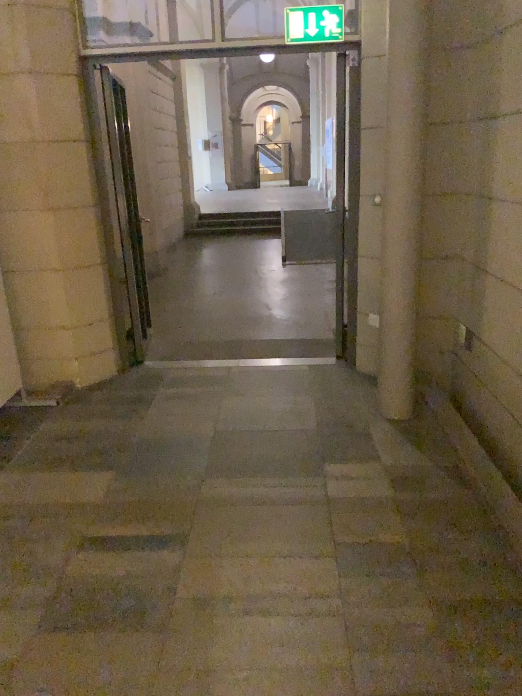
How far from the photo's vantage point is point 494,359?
3141 mm

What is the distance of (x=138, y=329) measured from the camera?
477 centimetres

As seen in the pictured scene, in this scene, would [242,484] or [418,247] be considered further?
[418,247]

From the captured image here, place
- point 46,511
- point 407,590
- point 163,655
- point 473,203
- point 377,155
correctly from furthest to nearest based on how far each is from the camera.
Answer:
point 377,155
point 473,203
point 46,511
point 407,590
point 163,655

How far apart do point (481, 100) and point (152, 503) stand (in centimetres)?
268

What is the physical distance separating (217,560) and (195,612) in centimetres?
28

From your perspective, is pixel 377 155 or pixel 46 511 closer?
pixel 46 511

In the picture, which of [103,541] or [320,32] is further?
[320,32]

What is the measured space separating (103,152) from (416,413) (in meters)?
2.68

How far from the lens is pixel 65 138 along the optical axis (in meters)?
3.67

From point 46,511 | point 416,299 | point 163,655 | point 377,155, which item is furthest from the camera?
point 416,299

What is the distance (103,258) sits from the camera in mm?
4055

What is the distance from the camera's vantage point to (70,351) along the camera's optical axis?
13.1 feet

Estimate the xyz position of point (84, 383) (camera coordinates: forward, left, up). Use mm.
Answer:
(4062, 1232, -302)

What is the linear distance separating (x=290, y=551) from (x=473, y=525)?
78 cm

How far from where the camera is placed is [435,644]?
6.02 feet

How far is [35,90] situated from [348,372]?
273 cm

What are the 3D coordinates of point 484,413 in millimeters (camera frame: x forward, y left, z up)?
(3289, -1273, -414)

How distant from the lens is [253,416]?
352 centimetres

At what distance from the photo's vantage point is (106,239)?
406cm

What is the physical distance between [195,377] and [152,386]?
1.03ft

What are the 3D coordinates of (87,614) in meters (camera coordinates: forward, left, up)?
(2.01, 0.60, -0.95)

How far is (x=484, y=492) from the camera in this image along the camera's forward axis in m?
2.58
